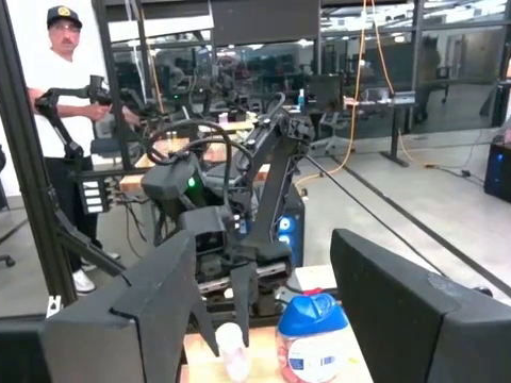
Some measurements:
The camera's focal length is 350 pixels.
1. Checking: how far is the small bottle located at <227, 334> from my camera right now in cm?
33.0 centimeters.
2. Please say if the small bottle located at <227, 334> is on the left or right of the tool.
Left.
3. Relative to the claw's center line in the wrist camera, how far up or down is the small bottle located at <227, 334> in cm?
Down by 19.1 centimeters.
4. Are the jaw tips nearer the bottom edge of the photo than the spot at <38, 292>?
No.
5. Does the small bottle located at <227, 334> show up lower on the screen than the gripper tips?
Yes.
